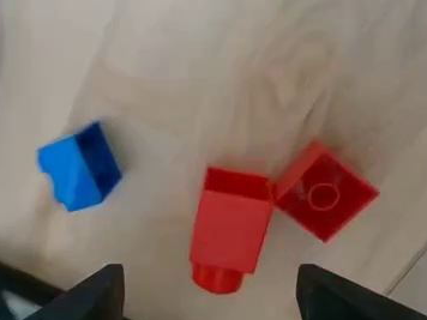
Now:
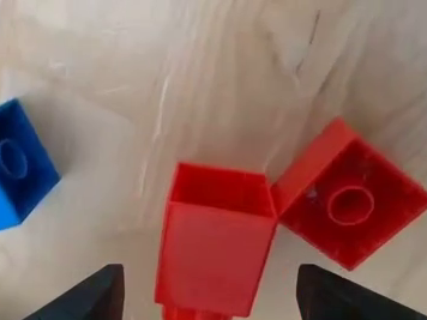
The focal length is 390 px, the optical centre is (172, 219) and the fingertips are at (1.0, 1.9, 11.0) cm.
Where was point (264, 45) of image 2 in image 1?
[267, 90]
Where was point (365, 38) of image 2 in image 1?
[333, 87]
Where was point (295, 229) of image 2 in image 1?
[286, 212]
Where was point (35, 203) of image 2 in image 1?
[108, 191]
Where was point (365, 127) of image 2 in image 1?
[336, 145]
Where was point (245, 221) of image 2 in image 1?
[252, 203]
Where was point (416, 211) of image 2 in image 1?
[367, 200]
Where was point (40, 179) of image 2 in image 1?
[110, 175]
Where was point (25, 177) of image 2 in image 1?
[102, 174]
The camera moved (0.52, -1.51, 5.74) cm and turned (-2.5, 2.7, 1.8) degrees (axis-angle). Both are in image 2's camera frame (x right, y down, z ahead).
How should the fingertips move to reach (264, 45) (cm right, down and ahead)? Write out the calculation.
Match in image 1: (267, 90)
Lens distortion: small
Corrected for the turn = (267, 90) rotated by (2.5, -2.7, -1.8) degrees = (245, 70)
Parallax in y = 70 - 45 = 25 px
Pixels from centre = 70 - 219 = -149 px
Depth = (focal length * move down - pixels from centre * move ahead) / parallax = (390 * (-1.51) - (-149) * 5.74) / 25 = (-588.9 - (-855.26)) / 25 = 266.36 / 25 = 10.7 cm
Right of the camera = (x - centre x) * depth / focal length = (264 - 172) * 10.7 / 390 = 2.5 cm
Down from the camera = (y - centre y) * depth / focal length = (45 - 219) * 10.7 / 390 = -4.8 cm
Offset = (right, down, depth) - fingertips = (2.5, -4.8, 10.7) - (1.0, 1.9, 11.0) = (1.5, -6.7, -0.3) cm
Is that point where the fingertips would close? no
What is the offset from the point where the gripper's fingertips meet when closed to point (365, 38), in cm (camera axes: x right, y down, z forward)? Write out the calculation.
Match in image 1: (333, 87)
Lens distortion: small
Corrected for the turn = (333, 87) rotated by (2.5, -2.7, -1.8) degrees = (310, 66)
Parallax in x = 310 - 365 = -55 px
Pixels from centre = 310 - 172 = 138 px
Depth = (focal length * move right - pixels from centre * move ahead) / parallax = (390 * 0.52 - 138 * 5.74) / (-55) = (202.8 - 792.12) / (-55) = -589.32 / (-55) = 10.7 cm
Right of the camera = (x - centre x) * depth / focal length = (365 - 172) * 10.7 / 390 = 5.3 cm
Down from the camera = (y - centre y) * depth / focal length = (38 - 219) * 10.7 / 390 = -5.0 cm
Offset = (right, down, depth) - fingertips = (5.3, -5.0, 10.7) - (1.0, 1.9, 11.0) = (4.3, -6.9, -0.3) cm
Is that point where the fingertips would close? no
